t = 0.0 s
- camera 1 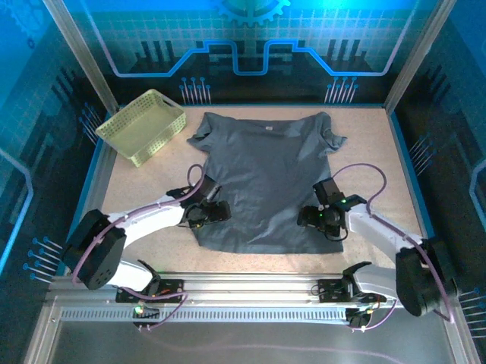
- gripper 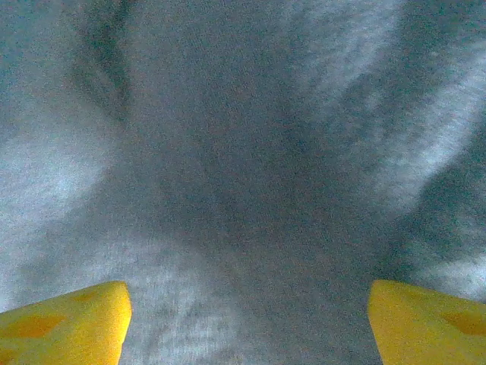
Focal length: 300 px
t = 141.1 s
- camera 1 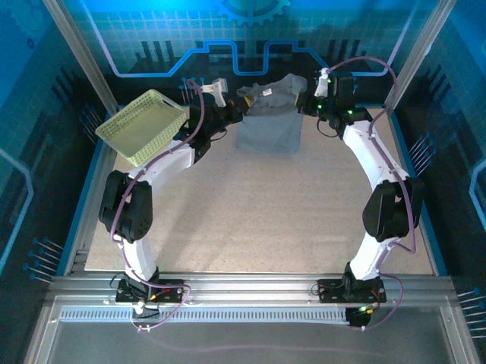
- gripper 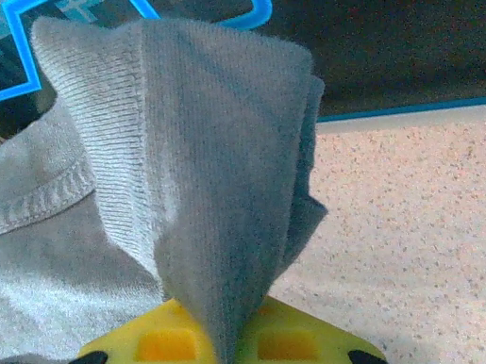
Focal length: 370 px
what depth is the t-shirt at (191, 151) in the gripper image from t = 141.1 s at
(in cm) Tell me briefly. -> About 6.7 centimetres from the camera.
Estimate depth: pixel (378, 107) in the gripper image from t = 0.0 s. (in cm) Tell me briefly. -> 8.7 centimetres or so.
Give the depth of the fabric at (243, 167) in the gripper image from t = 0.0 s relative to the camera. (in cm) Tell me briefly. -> Around 10.1 centimetres.
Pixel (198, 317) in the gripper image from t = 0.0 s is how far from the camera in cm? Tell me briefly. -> Around 12.3 centimetres.
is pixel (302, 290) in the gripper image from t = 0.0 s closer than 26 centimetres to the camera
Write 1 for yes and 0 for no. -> 1
